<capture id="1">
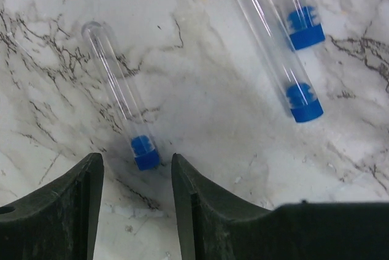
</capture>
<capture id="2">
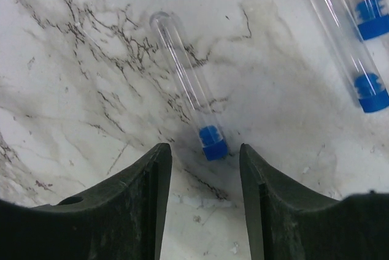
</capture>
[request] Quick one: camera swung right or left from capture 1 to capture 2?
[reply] Left
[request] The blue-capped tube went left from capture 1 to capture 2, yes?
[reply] No
